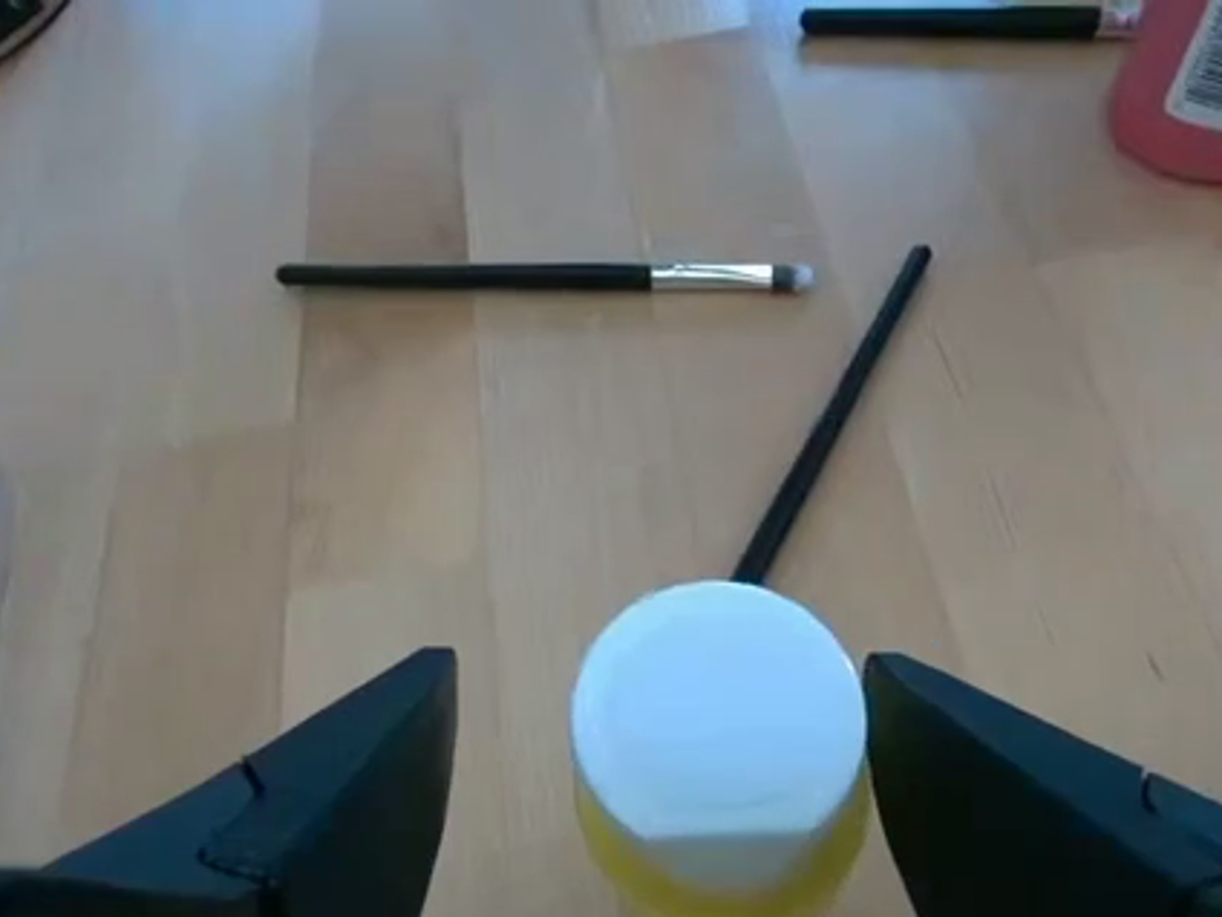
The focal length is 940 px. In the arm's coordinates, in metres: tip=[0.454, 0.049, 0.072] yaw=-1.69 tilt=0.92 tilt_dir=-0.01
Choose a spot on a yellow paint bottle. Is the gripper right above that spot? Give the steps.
Yellow paint bottle: at (721, 765)
Spot straight below the gripper: (656, 690)
Gap right in the picture ≈ 0.006 m
Gap up in the picture ≈ -0.015 m
Picture right, in the arm's axes = (cos(yaw), sin(yaw)) = (cos(-1.69), sin(-1.69)) = (-0.119, -0.993)
Picture up, in the arm's axes = (-sin(yaw), cos(yaw)) = (0.993, -0.119)
Move = gap right × picture right + gap up × picture up = 0.006 × (-0.119, -0.993) + (-0.015) × (0.993, -0.119) = (-0.016, -0.004) m
New position = tip + move = (0.454, 0.049) + (-0.016, -0.004) = (0.438, 0.045) m
Length of the move = √((-0.016)² + (-0.004)²) = 0.016 m
Lined up (within 0.02 m)? 0.016 < 0.02, so yes
